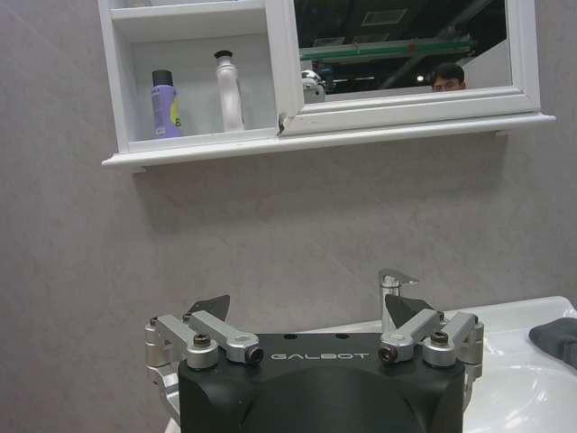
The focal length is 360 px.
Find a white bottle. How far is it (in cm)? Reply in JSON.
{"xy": [227, 72], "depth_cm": 61.7}
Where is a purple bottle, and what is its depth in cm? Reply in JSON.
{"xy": [165, 104], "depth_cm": 60.8}
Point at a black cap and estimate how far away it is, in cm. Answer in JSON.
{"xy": [160, 77], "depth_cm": 60.7}
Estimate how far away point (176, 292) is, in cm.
71.7
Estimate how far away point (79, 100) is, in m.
0.682
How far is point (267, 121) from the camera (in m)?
0.711
